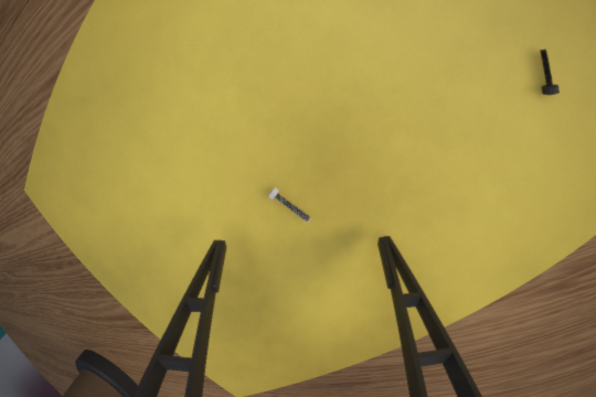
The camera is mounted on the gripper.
1.4 centimetres forward along the gripper axis — would that still leave it short of point (171, 206)? Yes or no?
Yes.
What's the spacing between the jaw tips and the bolt at (547, 73)? In cm, please. Number only.
11.6
how far is point (65, 133) away from the gripper tips
In cm, please. Number only.
15.3
